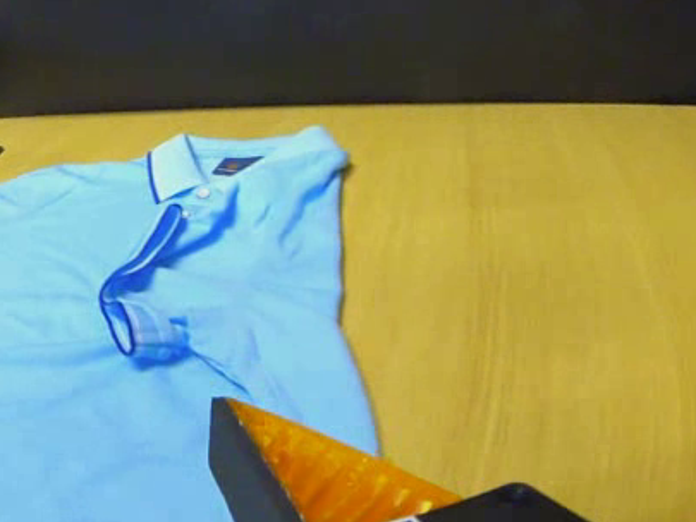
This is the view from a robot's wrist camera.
(1) Which of these two is further from the camera: pixel (12, 191), pixel (270, 392)?
(A) pixel (12, 191)
(B) pixel (270, 392)
Solution: (A) pixel (12, 191)
(2) Which of these two is further from the camera: pixel (456, 390), pixel (59, 462)?
(A) pixel (59, 462)
(B) pixel (456, 390)
Solution: (B) pixel (456, 390)
(3) Which of these two is further from the camera: pixel (358, 296), pixel (504, 150)?
(A) pixel (358, 296)
(B) pixel (504, 150)
Solution: (B) pixel (504, 150)
(4) I need to know if pixel (406, 344) is closer than 640 millimeters to the camera.
(A) Yes
(B) No
Solution: (A) Yes
(5) Measure pixel (456, 390) to pixel (12, 191), straight line.
(A) 268 millimeters
(B) 435 millimeters
Solution: (B) 435 millimeters
